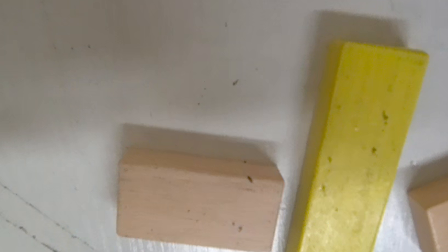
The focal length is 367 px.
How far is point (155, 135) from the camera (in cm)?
13.8
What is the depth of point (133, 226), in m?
0.135
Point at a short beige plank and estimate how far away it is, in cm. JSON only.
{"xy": [201, 202], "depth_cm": 13.2}
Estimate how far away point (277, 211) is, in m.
0.134
